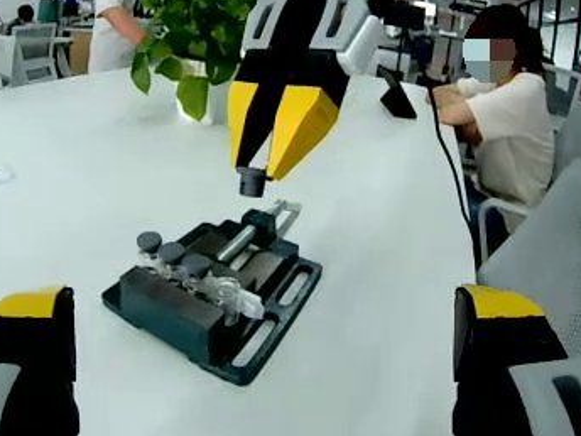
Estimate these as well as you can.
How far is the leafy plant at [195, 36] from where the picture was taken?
Roughly 59.3 cm.

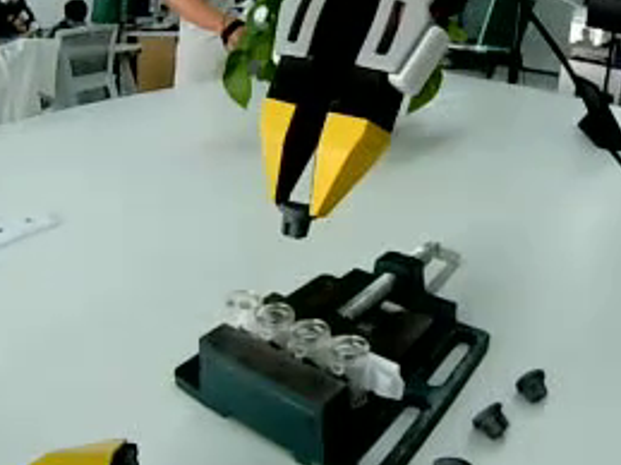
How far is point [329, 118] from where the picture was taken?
Roughly 21.4 cm.

